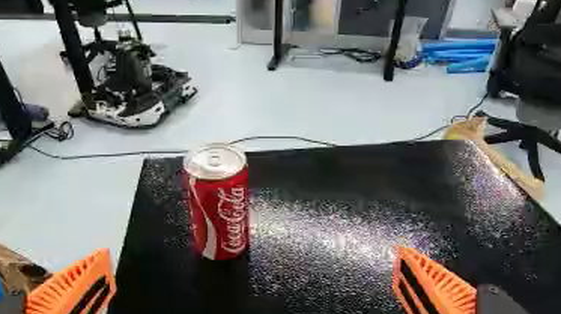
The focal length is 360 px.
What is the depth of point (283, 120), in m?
2.192
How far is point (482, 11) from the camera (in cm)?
275.6
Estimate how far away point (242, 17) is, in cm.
315.3
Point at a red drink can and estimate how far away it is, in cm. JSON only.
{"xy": [215, 205], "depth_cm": 31.4}
